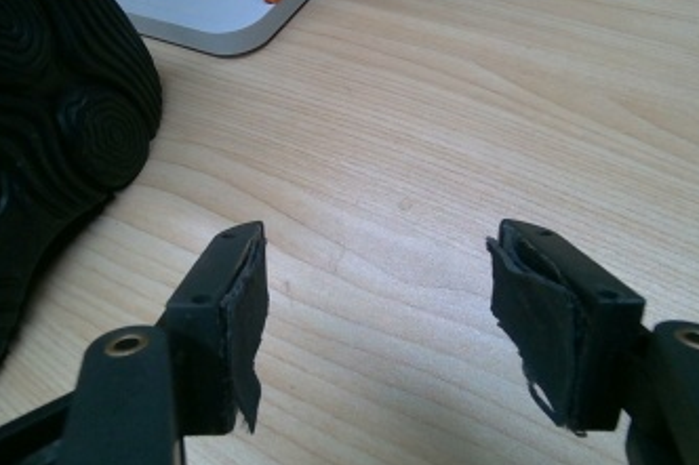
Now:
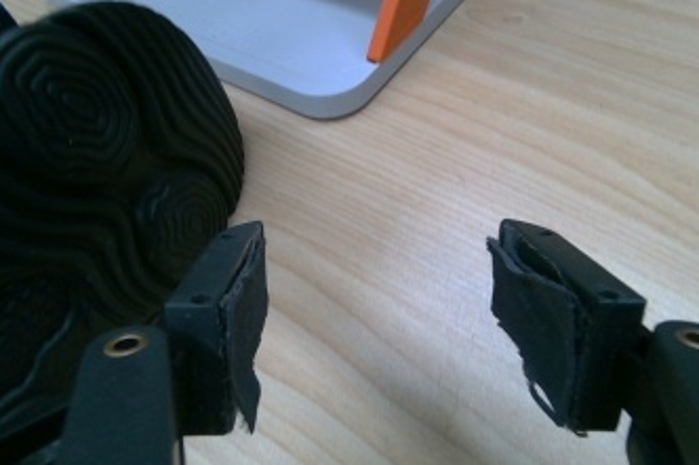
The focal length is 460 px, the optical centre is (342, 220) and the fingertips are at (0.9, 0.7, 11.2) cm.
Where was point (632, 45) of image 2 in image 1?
out of view
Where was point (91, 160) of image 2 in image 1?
[10, 62]
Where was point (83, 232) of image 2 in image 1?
[8, 123]
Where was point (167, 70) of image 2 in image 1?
out of view
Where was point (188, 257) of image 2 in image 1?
[109, 161]
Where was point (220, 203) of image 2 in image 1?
[139, 121]
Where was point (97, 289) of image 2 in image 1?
[27, 176]
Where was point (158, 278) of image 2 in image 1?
[85, 178]
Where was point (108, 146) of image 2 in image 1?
[24, 51]
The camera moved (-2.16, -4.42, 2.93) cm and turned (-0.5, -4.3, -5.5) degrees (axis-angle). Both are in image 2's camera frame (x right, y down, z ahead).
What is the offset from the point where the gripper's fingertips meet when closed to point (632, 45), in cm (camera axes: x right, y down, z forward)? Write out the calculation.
Same point in image 1: out of view, so can't triangulate
Depth by eye ≈ 20.7 cm
Right of the camera ≈ 13.2 cm
Down from the camera ≈ -8.0 cm
From the fingertips = (right, down, depth) - fingertips = (13.2, -8.0, 20.7) - (0.9, 0.7, 11.2) = (12.3, -8.7, 9.5) cm
Between the fingers? no
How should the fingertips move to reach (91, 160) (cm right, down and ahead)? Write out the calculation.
Same point in image 1: (10, 62)
Lens distortion: small
With the camera's turn undone = (10, 62) rotated by (0.5, 4.3, 5.5) degrees = (75, 37)
Parallax in y = 37 - 160 = -123 px
Pixels from centre = 37 - 220 = -183 px
Depth = (focal length × move down - pixels from centre × move ahead) / parallax = (460 × (-4.42) - (-183) × 2.93) / (-123) = (-2033.2 - (-536.19)) / (-123) = -1497.01 / (-123) = 12.2 cm
Right of the camera = (x - centre x) × depth / focal length = (91 - 342) × 12.2 / 460 = -6.7 cm
Down from the camera = (y - centre y) × depth / focal length = (160 - 220) × 12.2 / 460 = -1.6 cm
From the fingertips = (right, down, depth) - fingertips = (-6.7, -1.6, 12.2) - (0.9, 0.7, 11.2) = (-7.6, -2.3, 1.0) cm
Between the fingers? no
